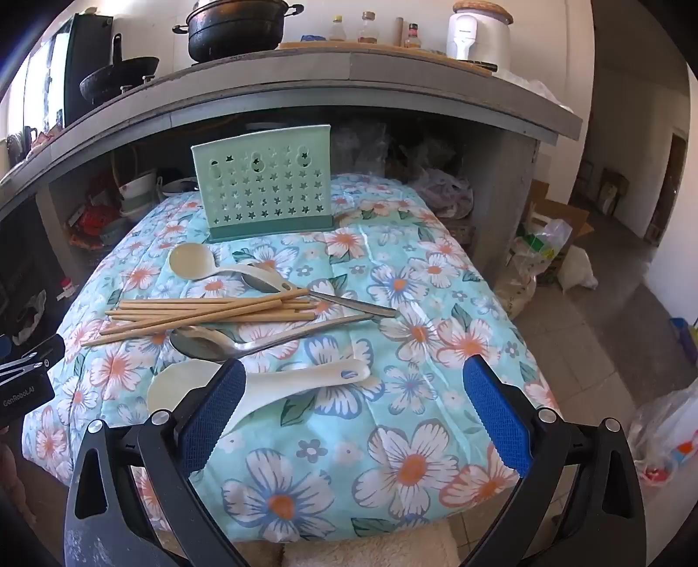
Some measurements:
Which is closest to the camera between point x=499, y=159 and point x=574, y=219? Use a full sentence.
Answer: Between point x=499, y=159 and point x=574, y=219, the one more in the foreground is point x=499, y=159.
Which is closest to the camera between point x=222, y=408 and point x=211, y=351? Use a full sentence.
Answer: Between point x=222, y=408 and point x=211, y=351, the one more in the foreground is point x=222, y=408.
Which is closest to the camera between point x=359, y=84 and point x=175, y=336? Use a full sentence.
Answer: Between point x=359, y=84 and point x=175, y=336, the one more in the foreground is point x=175, y=336.
Depth reading at point x=455, y=135? No need to be exact. Use a full sentence.
Answer: Measured from the camera, point x=455, y=135 is 26 inches away.
